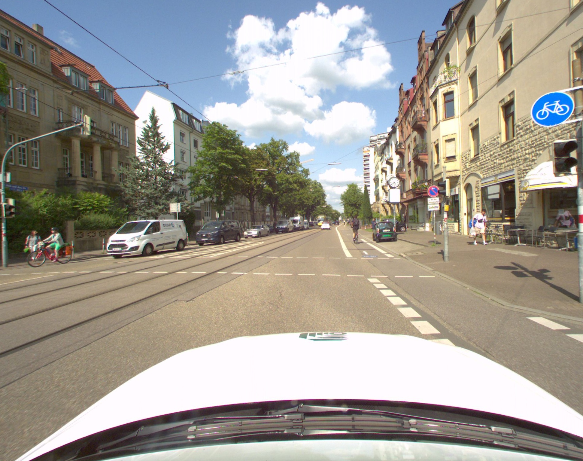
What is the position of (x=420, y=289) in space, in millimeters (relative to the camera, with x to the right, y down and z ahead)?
(2810, 1252, 6085)

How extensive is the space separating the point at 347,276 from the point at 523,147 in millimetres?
11558

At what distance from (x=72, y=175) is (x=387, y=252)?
84.1 ft

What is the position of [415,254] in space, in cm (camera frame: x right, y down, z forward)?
(533, 99, 1196)

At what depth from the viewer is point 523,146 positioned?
12486 mm

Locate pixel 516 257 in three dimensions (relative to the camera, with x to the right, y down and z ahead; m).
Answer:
(7.31, 0.86, 8.76)

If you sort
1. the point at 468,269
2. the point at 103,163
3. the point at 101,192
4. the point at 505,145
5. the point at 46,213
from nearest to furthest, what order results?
the point at 468,269 < the point at 505,145 < the point at 46,213 < the point at 101,192 < the point at 103,163

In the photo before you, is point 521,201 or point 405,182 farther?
point 405,182

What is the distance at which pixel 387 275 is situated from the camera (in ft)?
26.1

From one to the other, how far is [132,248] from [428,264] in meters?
13.9

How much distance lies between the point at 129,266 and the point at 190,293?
668cm

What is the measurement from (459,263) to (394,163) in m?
41.4

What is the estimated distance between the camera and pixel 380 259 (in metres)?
11.3

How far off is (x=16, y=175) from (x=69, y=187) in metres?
3.07

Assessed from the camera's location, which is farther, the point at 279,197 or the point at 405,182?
the point at 279,197

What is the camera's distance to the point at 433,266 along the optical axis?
29.8 ft

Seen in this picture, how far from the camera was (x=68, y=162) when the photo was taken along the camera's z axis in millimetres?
27076

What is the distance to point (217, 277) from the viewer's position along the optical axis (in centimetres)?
841

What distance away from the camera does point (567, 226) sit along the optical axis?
10.7 meters

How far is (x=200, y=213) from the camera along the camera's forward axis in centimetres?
4879

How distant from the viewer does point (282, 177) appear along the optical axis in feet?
162

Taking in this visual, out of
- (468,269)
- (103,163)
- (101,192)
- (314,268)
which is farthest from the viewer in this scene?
(103,163)

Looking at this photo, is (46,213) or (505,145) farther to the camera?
(46,213)
